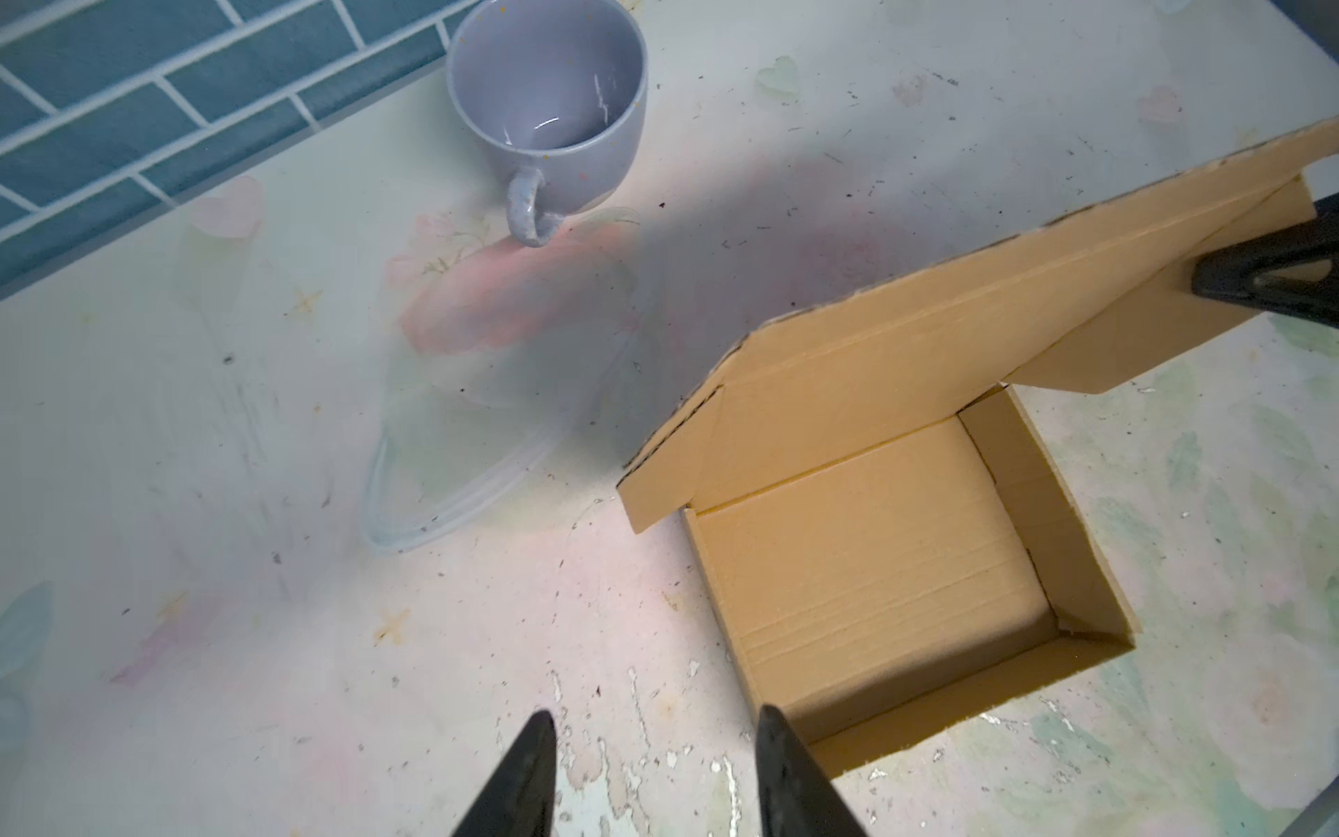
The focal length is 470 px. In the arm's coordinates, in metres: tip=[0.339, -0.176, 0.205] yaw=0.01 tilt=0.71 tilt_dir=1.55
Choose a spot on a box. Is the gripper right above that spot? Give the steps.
Box: at (913, 588)
Going straight down, the gripper lands at: (638, 632)
Gap right in the image ≈ 0.170 m
Gap up in the image ≈ 0.023 m
Image right, in the arm's axes = (cos(yaw), sin(yaw)) = (cos(0.01), sin(0.01)) = (1.000, 0.010)
Image up, in the arm's axes = (-sin(yaw), cos(yaw)) = (-0.010, 1.000)
Move = gap right × image right + gap up × image up = 0.170 × (1.000, 0.010) + 0.023 × (-0.010, 1.000) = (0.170, 0.025) m
Target = tip + move = (0.339, -0.176) + (0.170, 0.025) = (0.509, -0.151) m
Length of the move = √(0.170² + 0.025²) = 0.172 m
Lined up (within 0.02 m)? 0.172 ≥ 0.02, so no
